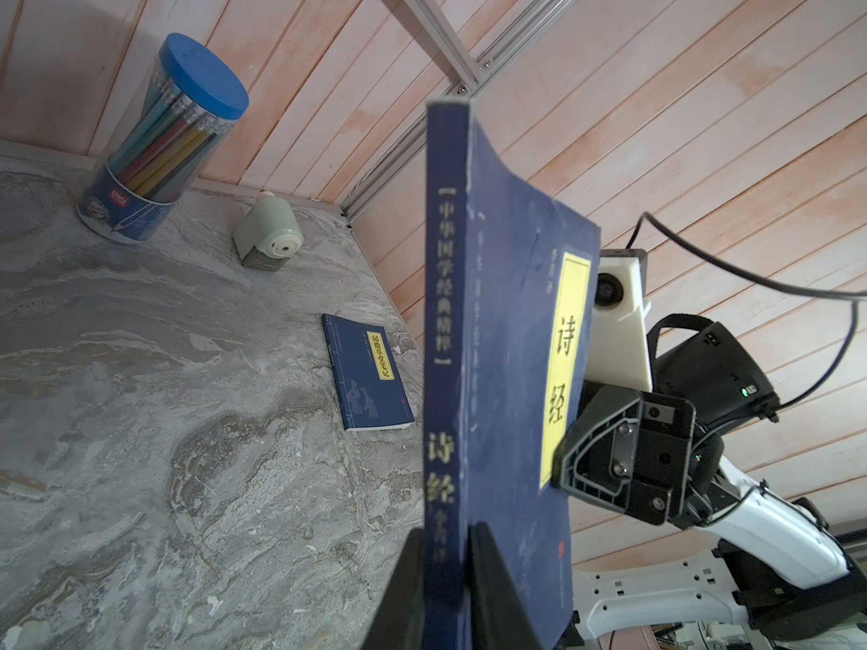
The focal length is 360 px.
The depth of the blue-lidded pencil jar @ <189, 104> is 30.5cm.
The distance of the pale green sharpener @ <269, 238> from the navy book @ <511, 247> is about 46.2cm.
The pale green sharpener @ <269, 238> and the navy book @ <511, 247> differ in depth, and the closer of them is the navy book.
